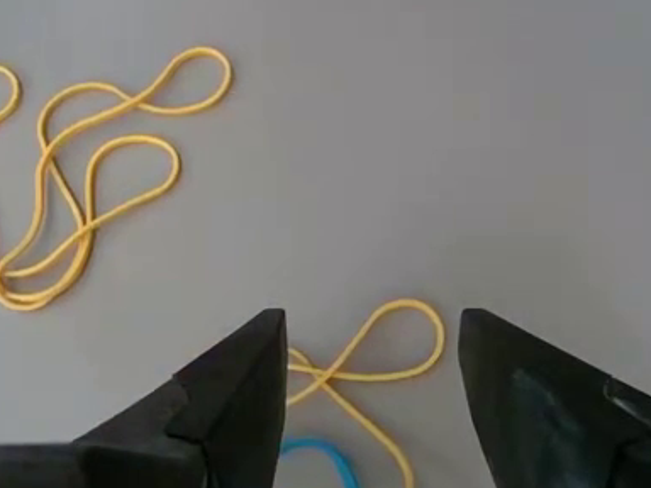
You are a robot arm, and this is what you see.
Input: Let me know the depth of point (70, 324).
Output: 0.197 metres.
Input: Depth estimate for point (441, 322), please.
Output: 0.189 metres.
Input: how far apart point (539, 16) and point (127, 158)
Output: 0.182 metres.
Input: Distance of point (127, 158) from the lens?
Output: 0.219 metres.
